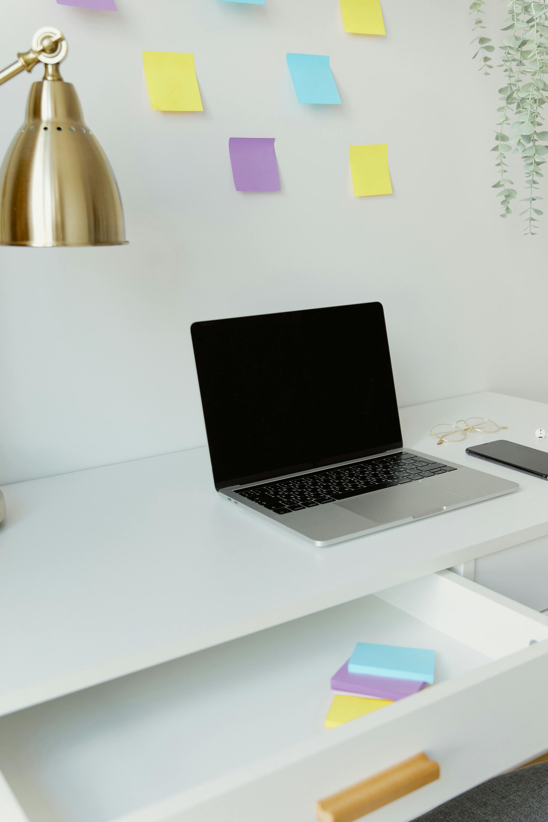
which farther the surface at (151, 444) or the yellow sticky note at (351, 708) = The surface at (151, 444)
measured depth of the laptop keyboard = 1.28 metres
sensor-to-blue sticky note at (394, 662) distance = 1.05 metres
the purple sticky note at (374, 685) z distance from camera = 1.03 metres
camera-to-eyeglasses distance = 1.52 metres
